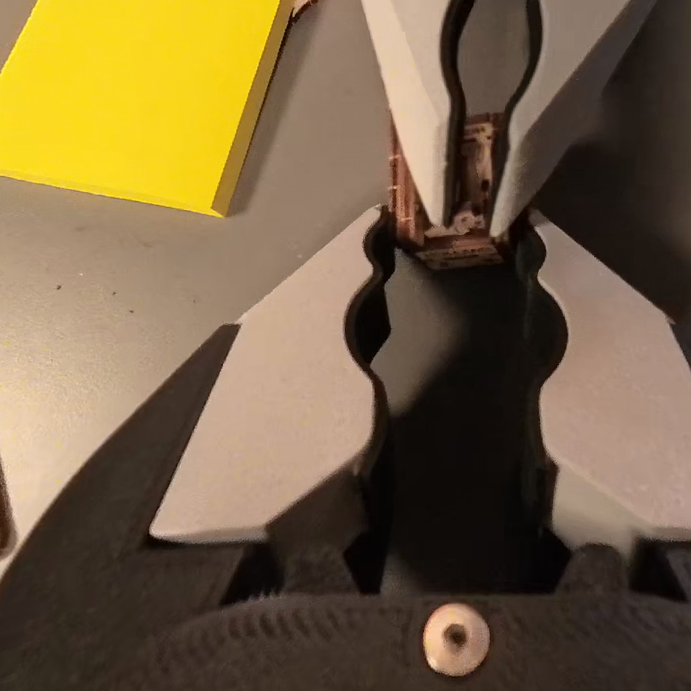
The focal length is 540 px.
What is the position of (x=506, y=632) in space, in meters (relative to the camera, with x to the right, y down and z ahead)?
(0.016, 0.026, 0.053)

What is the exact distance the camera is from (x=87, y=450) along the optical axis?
16.2 cm

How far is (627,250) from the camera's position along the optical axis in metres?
0.136

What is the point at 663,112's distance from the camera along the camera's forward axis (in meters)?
0.138

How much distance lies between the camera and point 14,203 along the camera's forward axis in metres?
0.179

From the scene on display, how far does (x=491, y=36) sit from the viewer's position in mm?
154

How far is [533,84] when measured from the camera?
0.298ft

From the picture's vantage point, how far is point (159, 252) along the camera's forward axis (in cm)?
16.7

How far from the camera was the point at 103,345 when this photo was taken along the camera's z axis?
0.166 metres

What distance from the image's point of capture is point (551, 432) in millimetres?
73

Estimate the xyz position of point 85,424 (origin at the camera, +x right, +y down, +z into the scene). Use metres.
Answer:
(-0.063, 0.018, 0.163)
